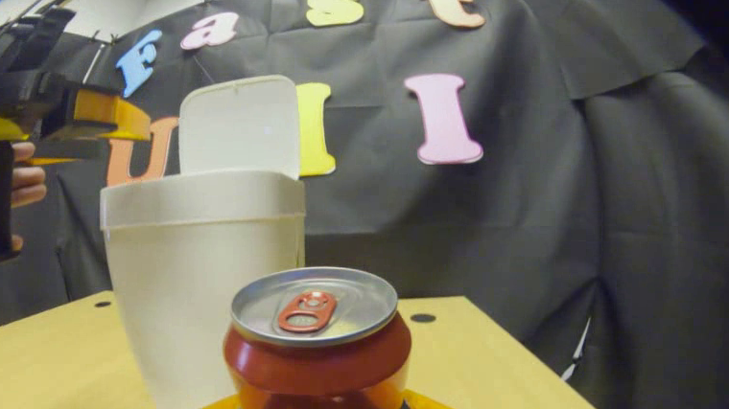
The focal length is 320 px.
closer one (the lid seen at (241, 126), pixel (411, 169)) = the lid seen at (241, 126)
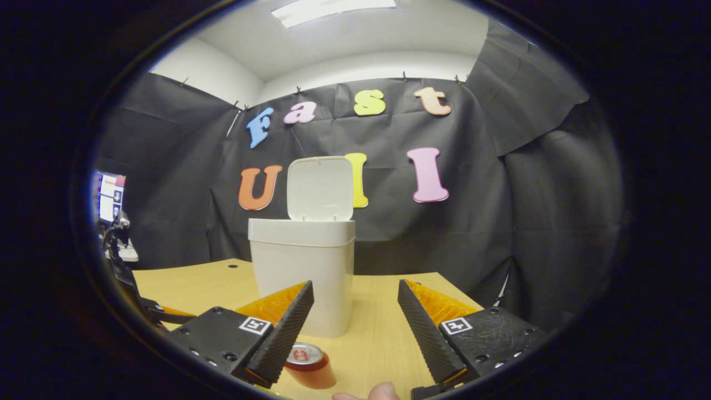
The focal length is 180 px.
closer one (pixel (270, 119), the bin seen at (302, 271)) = the bin seen at (302, 271)
